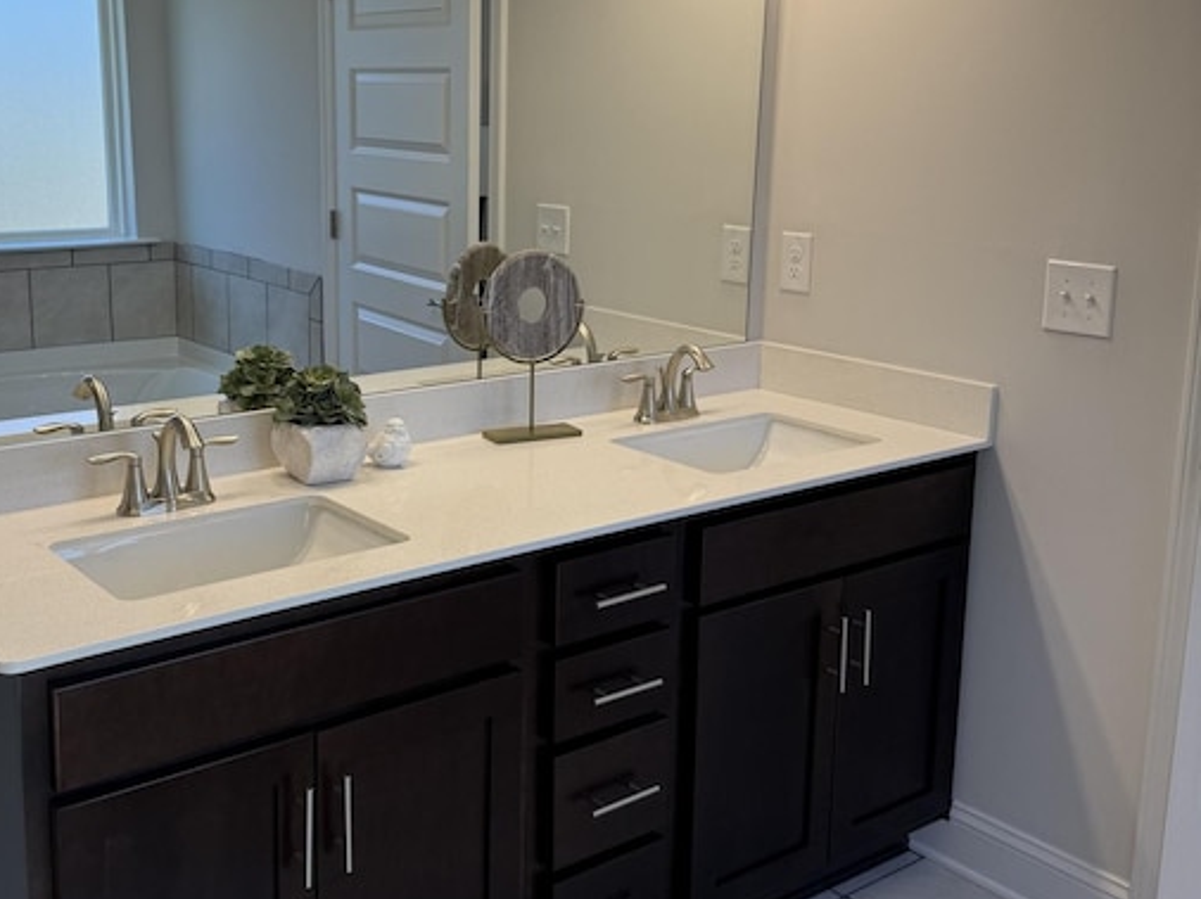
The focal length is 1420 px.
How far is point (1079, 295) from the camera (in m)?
2.465
